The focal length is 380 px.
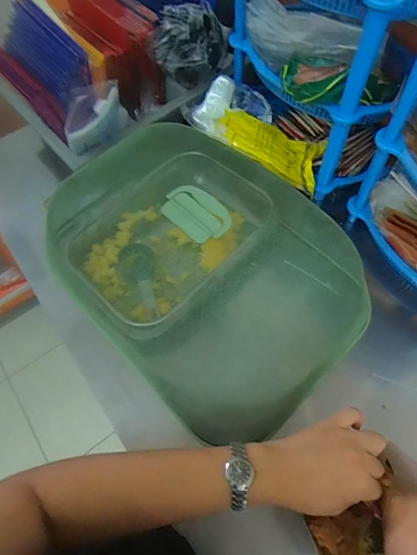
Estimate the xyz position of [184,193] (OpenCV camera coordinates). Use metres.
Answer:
(-0.031, -0.107, 0.476)

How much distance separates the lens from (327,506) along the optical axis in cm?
32.9

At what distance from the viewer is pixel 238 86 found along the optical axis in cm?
65.3

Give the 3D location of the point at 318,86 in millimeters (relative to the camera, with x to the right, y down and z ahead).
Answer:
(143, -249, 490)

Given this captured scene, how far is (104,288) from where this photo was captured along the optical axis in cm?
56.6

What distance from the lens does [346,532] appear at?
38.5cm

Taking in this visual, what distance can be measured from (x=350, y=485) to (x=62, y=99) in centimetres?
61.0

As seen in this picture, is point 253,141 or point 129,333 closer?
point 129,333

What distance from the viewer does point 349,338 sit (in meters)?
0.52

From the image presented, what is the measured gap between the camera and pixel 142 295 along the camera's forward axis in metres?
0.55

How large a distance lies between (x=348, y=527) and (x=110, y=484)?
0.25m

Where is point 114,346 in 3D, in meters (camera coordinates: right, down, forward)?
(-0.125, 0.091, 0.496)

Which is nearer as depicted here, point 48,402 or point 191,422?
point 191,422

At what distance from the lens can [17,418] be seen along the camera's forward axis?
142.8 centimetres

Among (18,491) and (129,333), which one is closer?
(18,491)

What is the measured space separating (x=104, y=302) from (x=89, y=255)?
142 mm

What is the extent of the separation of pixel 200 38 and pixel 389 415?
0.62 m

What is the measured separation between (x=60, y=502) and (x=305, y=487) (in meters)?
0.20

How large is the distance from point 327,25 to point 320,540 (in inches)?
23.55

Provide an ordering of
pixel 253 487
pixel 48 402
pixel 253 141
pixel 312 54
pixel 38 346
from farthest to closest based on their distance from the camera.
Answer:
pixel 38 346 > pixel 48 402 > pixel 253 141 > pixel 312 54 > pixel 253 487

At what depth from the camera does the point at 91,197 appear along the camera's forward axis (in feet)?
2.09

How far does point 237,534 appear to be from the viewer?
43.0 cm

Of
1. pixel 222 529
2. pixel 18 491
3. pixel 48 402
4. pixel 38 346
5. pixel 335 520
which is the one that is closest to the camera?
pixel 18 491
